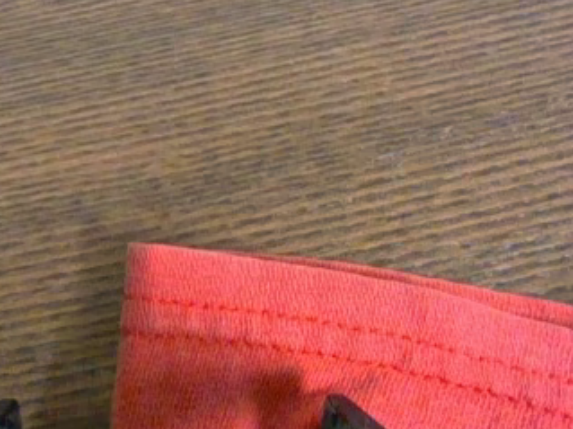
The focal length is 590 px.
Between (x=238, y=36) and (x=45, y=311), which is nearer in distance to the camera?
(x=45, y=311)

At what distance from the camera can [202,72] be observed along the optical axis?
0.125 metres

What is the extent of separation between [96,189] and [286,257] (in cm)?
4.0

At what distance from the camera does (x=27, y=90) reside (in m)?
0.120

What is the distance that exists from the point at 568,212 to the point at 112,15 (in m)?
0.103

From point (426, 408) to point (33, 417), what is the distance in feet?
0.225

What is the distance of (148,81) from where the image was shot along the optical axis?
123 mm

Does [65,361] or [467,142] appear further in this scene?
[467,142]

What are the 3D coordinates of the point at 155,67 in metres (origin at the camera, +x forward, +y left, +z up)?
(0.125, 0.029, 0.032)

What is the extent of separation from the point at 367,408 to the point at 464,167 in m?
0.051

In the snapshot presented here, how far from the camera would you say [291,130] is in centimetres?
12.2

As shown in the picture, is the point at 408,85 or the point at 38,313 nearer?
the point at 38,313

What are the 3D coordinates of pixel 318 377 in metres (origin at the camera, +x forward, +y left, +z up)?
(0.103, -0.005, -0.028)

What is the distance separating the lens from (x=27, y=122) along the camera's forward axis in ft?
0.385

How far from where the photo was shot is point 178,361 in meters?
0.101

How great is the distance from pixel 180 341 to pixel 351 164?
0.049m

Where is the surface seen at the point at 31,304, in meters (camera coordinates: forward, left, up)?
(0.105, 0.049, -0.017)

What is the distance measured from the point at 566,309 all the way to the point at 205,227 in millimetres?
66

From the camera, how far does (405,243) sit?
0.117 metres

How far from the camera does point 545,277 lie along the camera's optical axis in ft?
0.384

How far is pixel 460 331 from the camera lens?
10.6 centimetres
